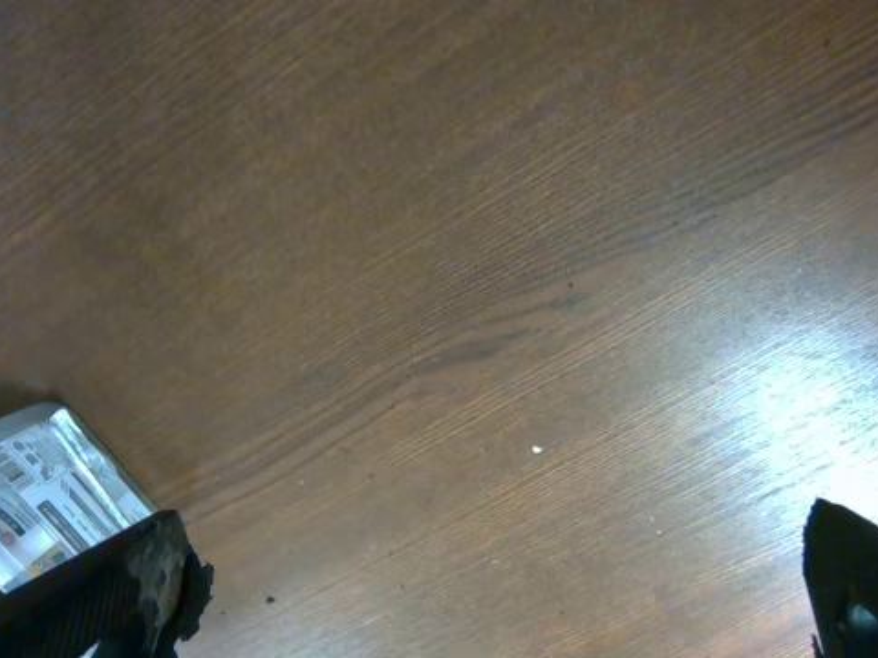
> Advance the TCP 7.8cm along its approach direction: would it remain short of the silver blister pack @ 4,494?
yep
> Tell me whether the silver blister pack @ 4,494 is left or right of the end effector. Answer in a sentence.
The silver blister pack @ 4,494 lies to the gripper's left.
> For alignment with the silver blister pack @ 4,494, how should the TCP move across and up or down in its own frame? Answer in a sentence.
To center the silver blister pack @ 4,494 on the tool axis, the gripper moves 21.3cm to the left and 10.8cm down.
